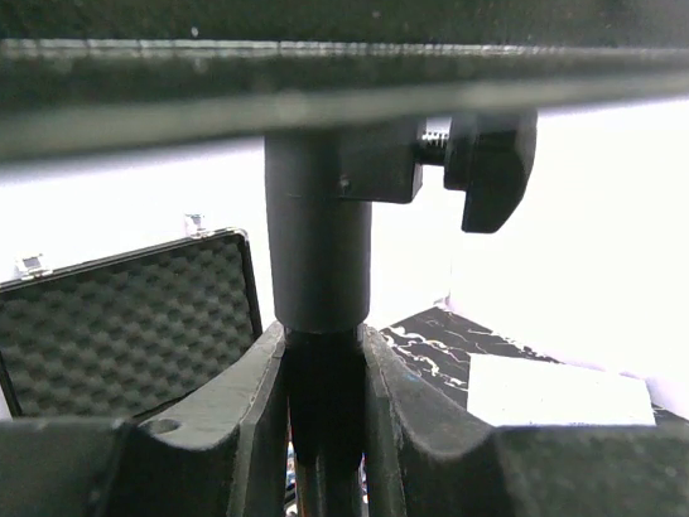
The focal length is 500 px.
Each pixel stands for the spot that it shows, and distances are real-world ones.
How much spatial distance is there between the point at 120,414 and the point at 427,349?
46.0cm

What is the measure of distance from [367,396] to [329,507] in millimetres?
41

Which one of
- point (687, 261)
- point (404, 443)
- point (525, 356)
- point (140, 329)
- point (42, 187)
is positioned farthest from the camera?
point (525, 356)

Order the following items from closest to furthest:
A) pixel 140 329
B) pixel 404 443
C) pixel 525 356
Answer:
pixel 404 443, pixel 140 329, pixel 525 356

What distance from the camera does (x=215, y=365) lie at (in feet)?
2.118

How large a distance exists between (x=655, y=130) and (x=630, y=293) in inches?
8.45

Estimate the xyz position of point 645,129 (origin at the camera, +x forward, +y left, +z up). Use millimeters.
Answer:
(626, -376, 161)

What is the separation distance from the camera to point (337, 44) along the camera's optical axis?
0.220 ft

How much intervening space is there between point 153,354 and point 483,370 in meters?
0.463

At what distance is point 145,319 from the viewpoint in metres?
0.572

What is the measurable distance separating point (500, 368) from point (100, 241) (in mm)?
568

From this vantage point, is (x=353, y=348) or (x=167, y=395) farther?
(x=167, y=395)

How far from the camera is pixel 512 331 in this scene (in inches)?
33.45

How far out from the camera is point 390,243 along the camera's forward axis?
0.831m

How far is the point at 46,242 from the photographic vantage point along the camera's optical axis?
0.504 meters

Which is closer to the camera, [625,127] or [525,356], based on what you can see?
[625,127]

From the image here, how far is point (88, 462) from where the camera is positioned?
1.24 inches

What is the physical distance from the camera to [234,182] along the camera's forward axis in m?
0.620

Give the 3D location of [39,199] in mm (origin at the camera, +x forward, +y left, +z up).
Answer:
(489, 308, 59)

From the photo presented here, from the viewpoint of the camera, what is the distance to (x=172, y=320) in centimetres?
59.4

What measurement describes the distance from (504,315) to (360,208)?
808 mm

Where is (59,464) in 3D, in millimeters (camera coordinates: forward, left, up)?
(31, 18, -13)
